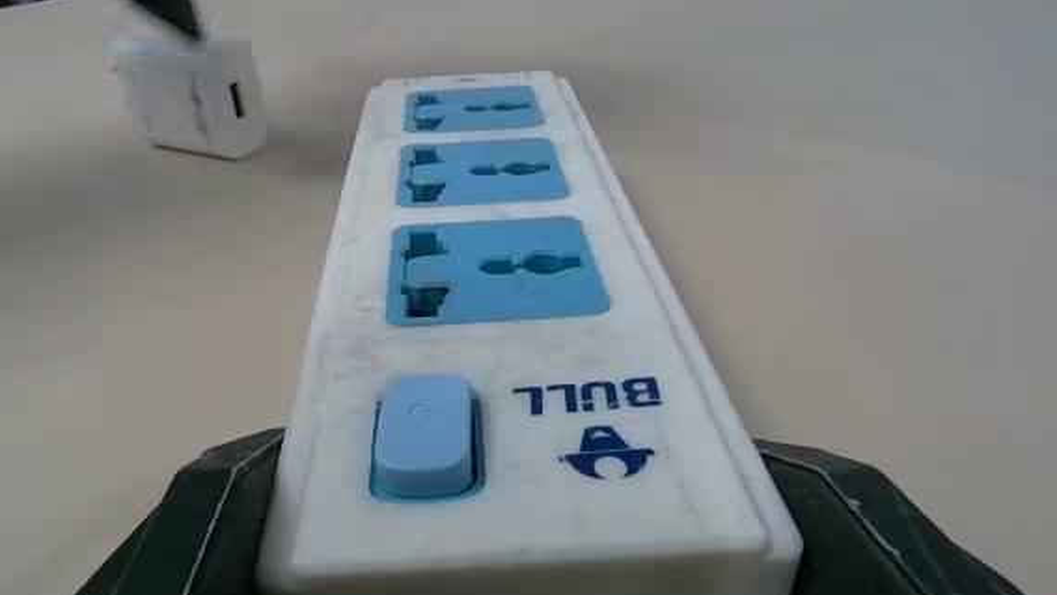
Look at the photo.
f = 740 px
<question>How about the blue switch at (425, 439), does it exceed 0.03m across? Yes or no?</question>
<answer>No</answer>
